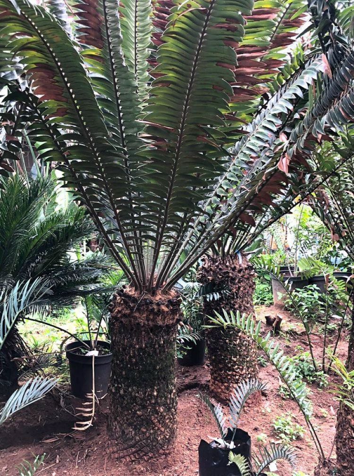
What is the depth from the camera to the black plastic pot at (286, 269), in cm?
629.7
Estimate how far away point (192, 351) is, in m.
3.816
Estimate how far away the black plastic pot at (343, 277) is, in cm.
558.0
